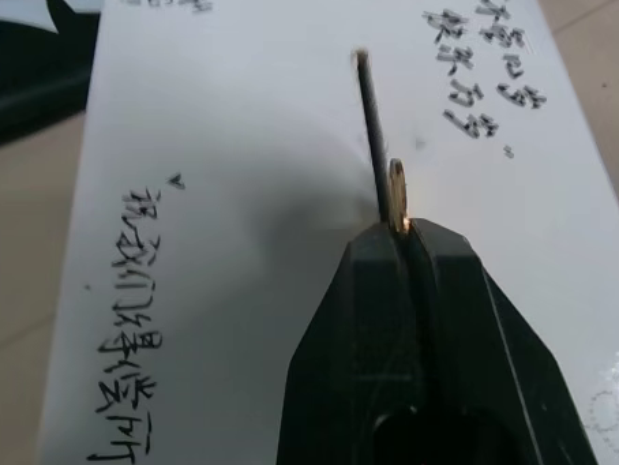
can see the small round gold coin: yes
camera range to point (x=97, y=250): 10.6 centimeters
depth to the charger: charger not visible
